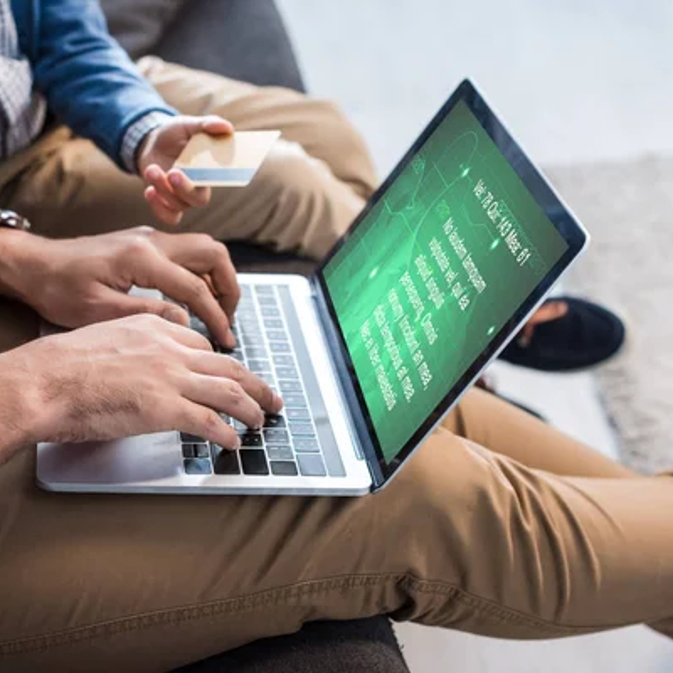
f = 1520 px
Need the laptop screen seen at (436,275)'s length. No need to be exact. Answer in a sentence.

In the real world, the longest dimension of the laptop screen seen at (436,275) is about 25 cm.

What is the real-world size of the credit card seen at (226,157) at its longest? No need to be exact. Answer in a sentence.

The length of the credit card seen at (226,157) is about 9 cm.

Quick one: depth of the credit card seen at (226,157)? No need to be exact. Answer in a sentence.

The credit card seen at (226,157) appears at a camera distance of 121 cm.

